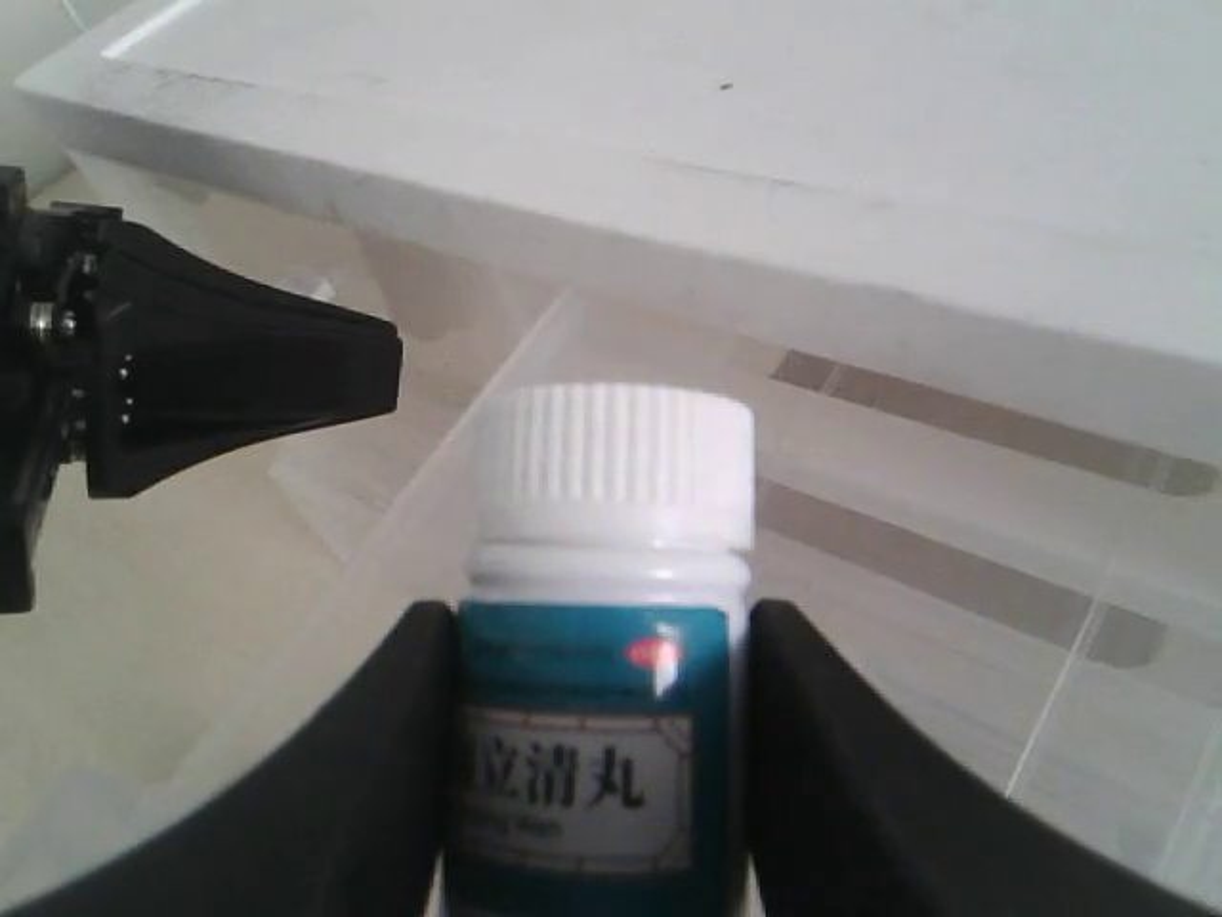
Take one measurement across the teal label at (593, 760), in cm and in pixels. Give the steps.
True span ≈ 2.9 cm
Edge pixels: (457, 760), (728, 760)
Span in pixels = 728 − 457 = 271 px
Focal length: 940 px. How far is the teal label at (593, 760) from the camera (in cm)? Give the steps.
Distance from the camera = focal length × true span ÷ span in pixels = 940 × 2.9 ÷ 271 = 10.1 cm
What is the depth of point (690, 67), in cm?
19.2
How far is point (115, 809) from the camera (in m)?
0.393
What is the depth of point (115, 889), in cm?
6.0
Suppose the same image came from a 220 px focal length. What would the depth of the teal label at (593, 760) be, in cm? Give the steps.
Distance from the camera = focal length × true span ÷ span in pixels = 220 × 2.9 ÷ 271 = 2.4 cm
